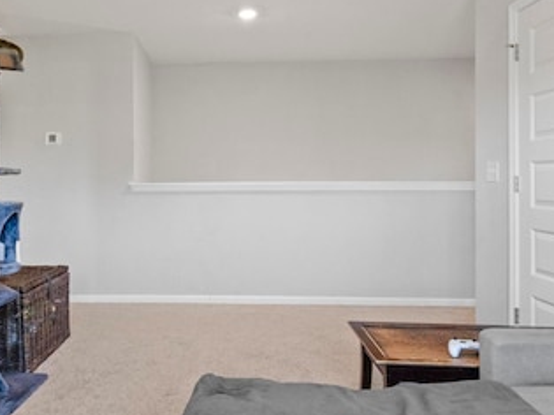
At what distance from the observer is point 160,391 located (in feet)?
8.07

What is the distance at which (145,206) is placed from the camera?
4.10 metres

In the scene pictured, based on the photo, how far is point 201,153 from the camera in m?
5.12

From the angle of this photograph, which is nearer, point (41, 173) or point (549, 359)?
point (549, 359)

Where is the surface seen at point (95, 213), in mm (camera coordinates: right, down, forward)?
(-1573, 52, 4044)

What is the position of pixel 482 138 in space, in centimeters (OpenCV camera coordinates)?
(120, -43, 317)

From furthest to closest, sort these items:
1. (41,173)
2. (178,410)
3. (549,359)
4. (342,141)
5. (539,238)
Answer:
(342,141), (41,173), (539,238), (178,410), (549,359)

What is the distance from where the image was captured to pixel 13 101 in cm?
387

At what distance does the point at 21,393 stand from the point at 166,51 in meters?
3.24

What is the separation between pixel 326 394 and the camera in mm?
1375

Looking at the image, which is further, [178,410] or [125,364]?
[125,364]

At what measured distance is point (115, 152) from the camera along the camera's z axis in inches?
158

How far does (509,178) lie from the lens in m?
2.90

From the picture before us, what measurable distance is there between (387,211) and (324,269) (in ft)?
2.37

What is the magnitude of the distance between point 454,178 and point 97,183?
3.57 metres

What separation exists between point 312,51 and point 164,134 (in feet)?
5.65

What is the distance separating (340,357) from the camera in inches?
120

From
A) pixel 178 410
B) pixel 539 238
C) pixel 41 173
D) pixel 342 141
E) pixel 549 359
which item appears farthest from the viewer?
pixel 342 141

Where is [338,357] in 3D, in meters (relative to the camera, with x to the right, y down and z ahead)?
(0.33, 0.87, 3.04)

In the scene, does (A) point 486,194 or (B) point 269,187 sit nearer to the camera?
(A) point 486,194

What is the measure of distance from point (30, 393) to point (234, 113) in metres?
3.45

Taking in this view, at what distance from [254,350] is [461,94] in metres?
3.59

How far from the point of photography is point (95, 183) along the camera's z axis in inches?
158
